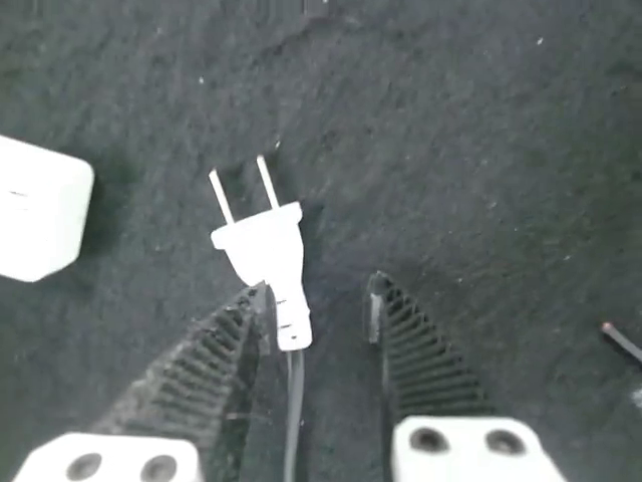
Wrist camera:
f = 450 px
The depth of the plug at (263, 246) is 12.3 cm.
The distance between the lens and pixel (291, 351) is 13.6 cm.
Relative to the camera, pixel (357, 172) sits at a depth of 12.6 cm.
In camera coordinates, pixel (138, 123) has a depth of 12.1 cm.
